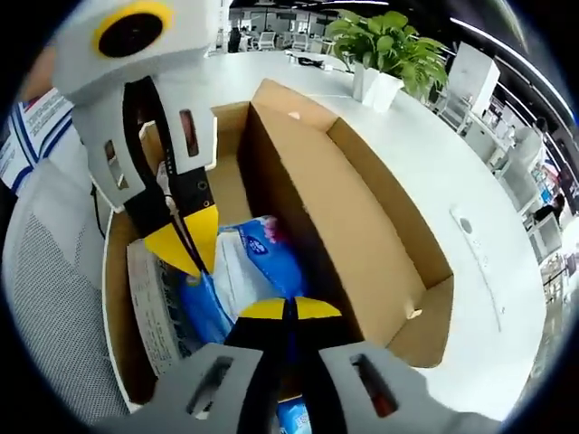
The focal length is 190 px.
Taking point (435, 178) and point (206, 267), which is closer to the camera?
point (206, 267)

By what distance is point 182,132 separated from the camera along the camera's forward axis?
0.261 feet

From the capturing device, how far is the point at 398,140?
1.263 feet

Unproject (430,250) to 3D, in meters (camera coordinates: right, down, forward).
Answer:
(0.165, 0.044, 0.178)

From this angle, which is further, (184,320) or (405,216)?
(405,216)

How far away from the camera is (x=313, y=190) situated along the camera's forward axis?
0.147 meters

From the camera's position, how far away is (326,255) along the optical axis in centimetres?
11.1

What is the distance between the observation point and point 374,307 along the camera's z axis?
10.0 cm

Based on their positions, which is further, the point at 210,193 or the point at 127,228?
the point at 127,228

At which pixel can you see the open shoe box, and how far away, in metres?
[362, 226], 0.159 metres

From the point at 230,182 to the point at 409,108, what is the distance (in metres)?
0.762

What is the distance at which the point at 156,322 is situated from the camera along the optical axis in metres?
0.092

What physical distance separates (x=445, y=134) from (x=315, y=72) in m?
0.612

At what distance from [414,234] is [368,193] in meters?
0.084

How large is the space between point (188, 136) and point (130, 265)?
0.115 meters

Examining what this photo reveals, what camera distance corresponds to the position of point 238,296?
4.91 inches

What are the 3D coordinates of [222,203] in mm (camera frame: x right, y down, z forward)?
(-86, -13, 230)

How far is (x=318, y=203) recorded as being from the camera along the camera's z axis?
0.455ft
